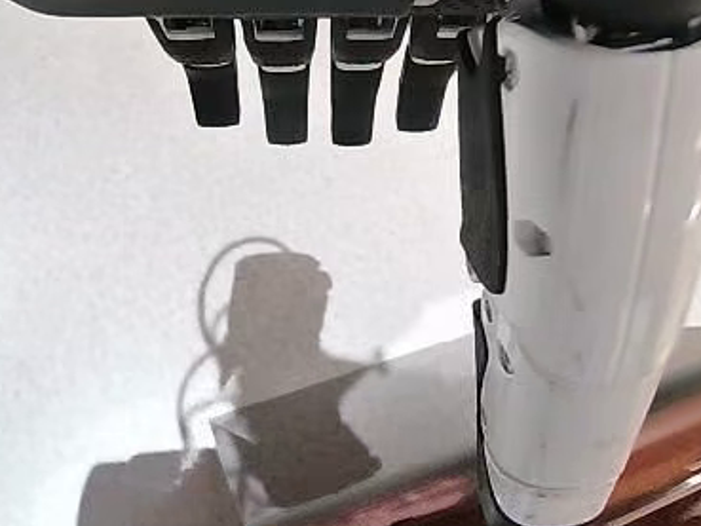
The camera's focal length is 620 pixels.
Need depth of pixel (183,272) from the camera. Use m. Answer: Looks like 0.57m.
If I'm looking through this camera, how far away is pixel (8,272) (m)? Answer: Approximately 0.54m.
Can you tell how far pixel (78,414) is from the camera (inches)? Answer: I'd estimate 21in.
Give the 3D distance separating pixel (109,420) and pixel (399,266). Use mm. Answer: My estimate is 293mm.
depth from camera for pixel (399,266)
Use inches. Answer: Somewhere near 24in.
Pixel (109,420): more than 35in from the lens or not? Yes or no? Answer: no
